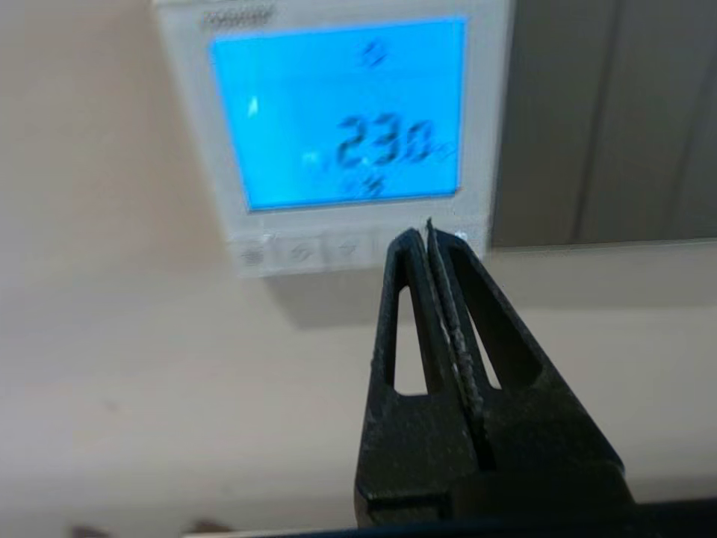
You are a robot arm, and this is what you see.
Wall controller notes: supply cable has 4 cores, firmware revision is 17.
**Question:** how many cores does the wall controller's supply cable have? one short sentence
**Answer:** The wall controller's supply cable has 4 cores.

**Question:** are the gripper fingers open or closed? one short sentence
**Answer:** The gripper is closed, with its finger tips together.

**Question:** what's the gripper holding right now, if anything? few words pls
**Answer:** Nothing, it's empty

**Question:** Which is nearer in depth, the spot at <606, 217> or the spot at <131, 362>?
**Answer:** the spot at <606, 217>

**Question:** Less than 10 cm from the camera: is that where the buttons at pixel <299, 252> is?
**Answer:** no

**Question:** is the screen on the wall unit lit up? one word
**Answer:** Yes

